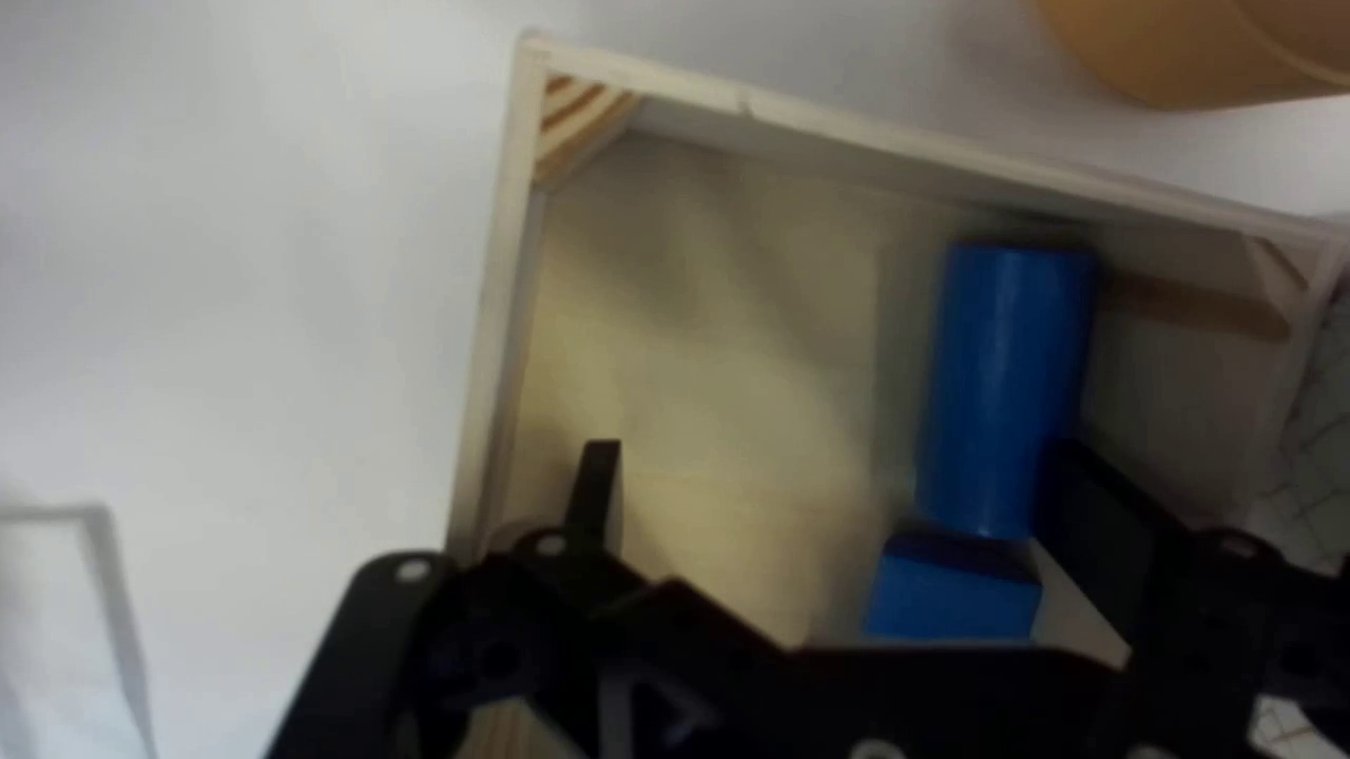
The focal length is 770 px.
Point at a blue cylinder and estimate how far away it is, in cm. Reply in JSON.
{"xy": [1019, 293], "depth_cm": 15.2}
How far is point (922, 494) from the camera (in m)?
0.172
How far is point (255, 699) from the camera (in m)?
0.184
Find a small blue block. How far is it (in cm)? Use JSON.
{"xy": [953, 588], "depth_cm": 16.9}
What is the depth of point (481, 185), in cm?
16.3
